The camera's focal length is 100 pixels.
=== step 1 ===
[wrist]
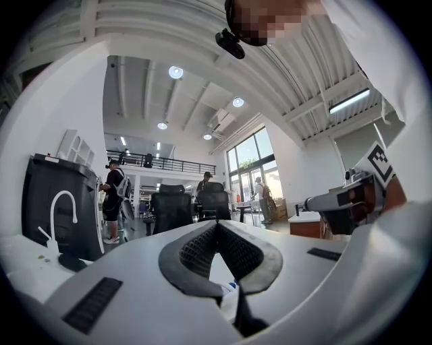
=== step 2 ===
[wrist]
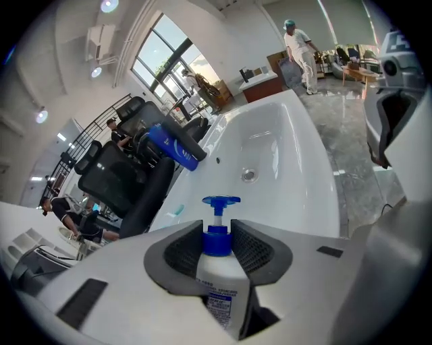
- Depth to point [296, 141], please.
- 19 centimetres
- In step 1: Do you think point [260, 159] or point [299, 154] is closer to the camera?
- Point [299, 154]
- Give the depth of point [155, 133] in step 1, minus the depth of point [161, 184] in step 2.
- 456 centimetres
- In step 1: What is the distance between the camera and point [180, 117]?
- 538 centimetres
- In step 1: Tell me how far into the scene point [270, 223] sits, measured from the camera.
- 300 centimetres
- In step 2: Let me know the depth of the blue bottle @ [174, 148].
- 30 centimetres
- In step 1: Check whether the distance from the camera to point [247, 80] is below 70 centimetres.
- No
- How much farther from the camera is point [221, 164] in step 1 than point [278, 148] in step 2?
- 651 centimetres
